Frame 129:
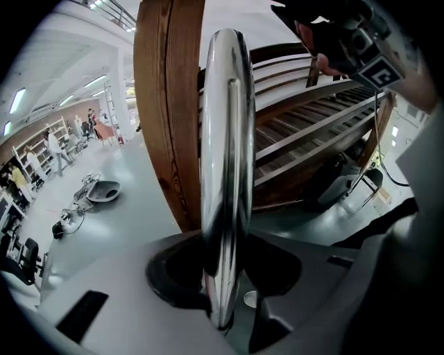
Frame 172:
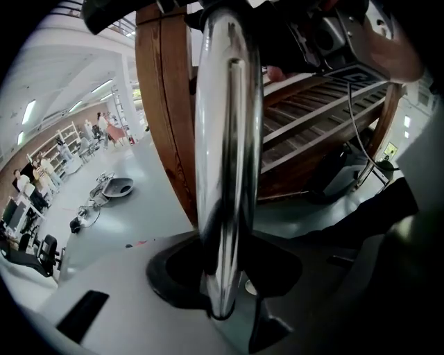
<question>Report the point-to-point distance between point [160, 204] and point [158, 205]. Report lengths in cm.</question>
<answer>approximately 3.3 cm</answer>
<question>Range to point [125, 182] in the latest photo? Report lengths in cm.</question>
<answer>approximately 117.0 cm</answer>
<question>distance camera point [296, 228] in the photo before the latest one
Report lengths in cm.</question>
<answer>approximately 86.3 cm</answer>
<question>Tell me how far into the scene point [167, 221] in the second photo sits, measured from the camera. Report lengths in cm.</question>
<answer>approximately 88.1 cm</answer>
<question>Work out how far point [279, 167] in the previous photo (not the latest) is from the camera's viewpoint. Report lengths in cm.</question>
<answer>approximately 71.7 cm</answer>
